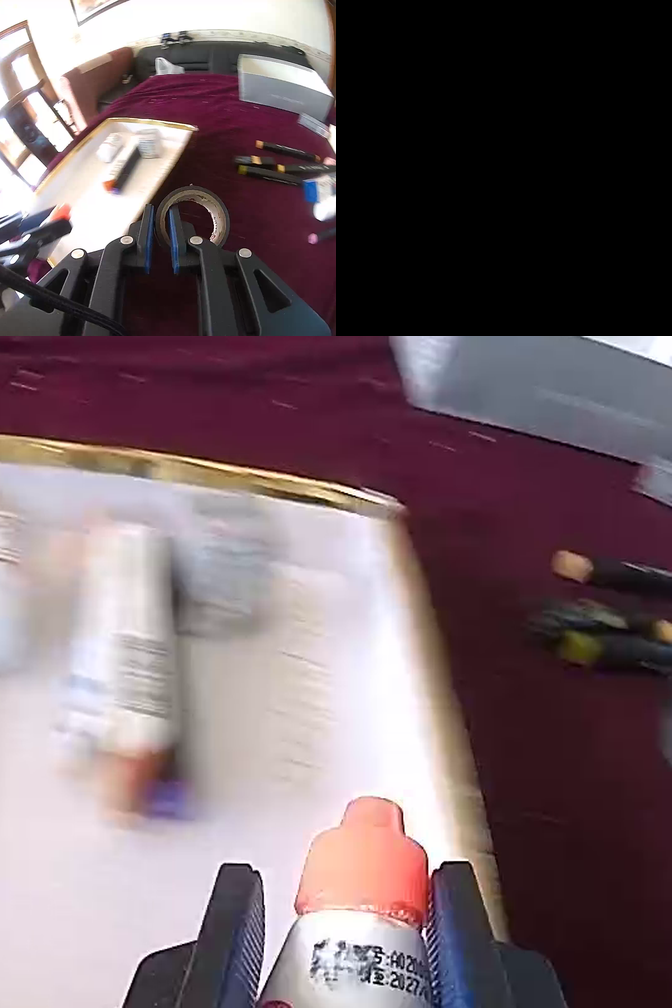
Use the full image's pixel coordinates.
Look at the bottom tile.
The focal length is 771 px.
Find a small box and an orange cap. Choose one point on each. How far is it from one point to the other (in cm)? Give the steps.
Small box: pixel (230, 575), depth ≈ 27.9 cm
Orange cap: pixel (364, 872), depth ≈ 11.0 cm
Offset across the image ≈ 8.2 cm
Depth offset = 27.9 - 11.0 = 16.9 cm
Distance = √(offset across the image² + depth offset²) = √(8.2² + 16.9²) = 18.8 cm
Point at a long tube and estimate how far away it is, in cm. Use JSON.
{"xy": [123, 650], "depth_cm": 23.2}
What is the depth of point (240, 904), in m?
0.104
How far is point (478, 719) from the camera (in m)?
0.299
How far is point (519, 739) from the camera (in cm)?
29.6
